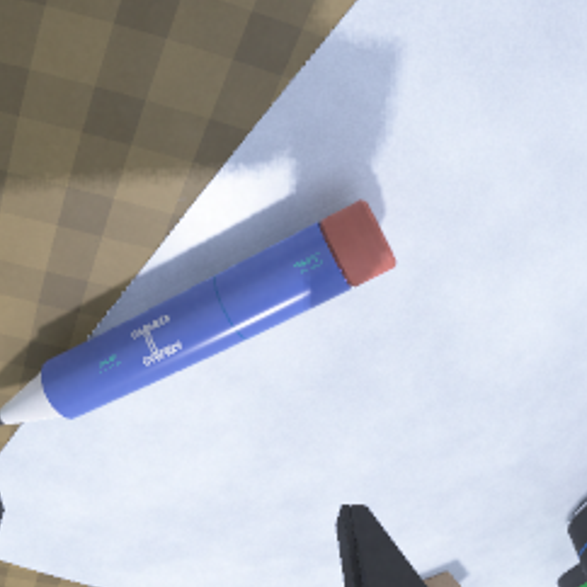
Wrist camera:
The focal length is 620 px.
Given 0.1 meters, is the marker @ (x=209, y=316) nearer the camera than that? True or false?
=> false
Given 0.08 meters, is the point at (x=127, y=76) nearer the camera than that? True or false?
=> false
Given 0.35 meters, is the point at (x=289, y=214) nearer the camera than that? True or false?
=> true
